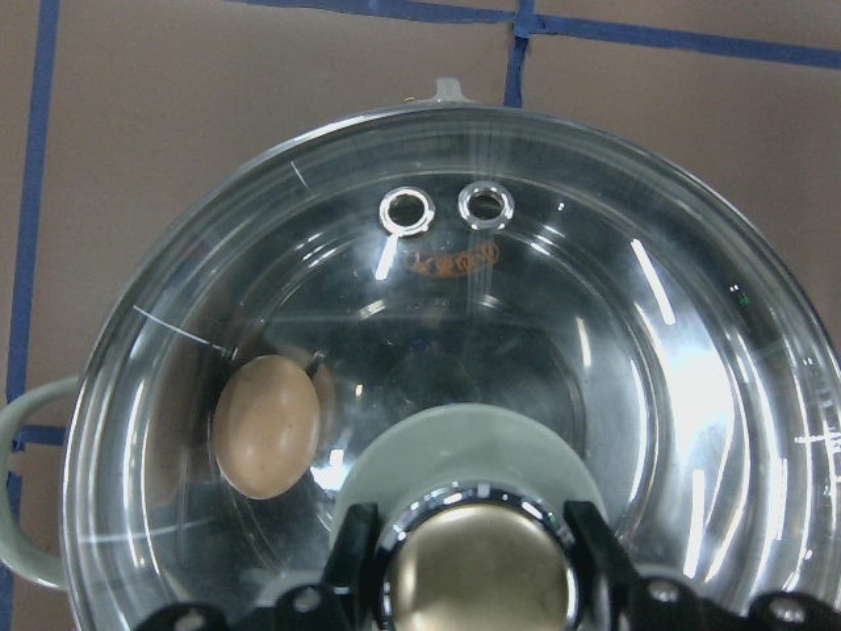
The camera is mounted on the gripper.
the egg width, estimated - 43 millimeters
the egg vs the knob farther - the egg
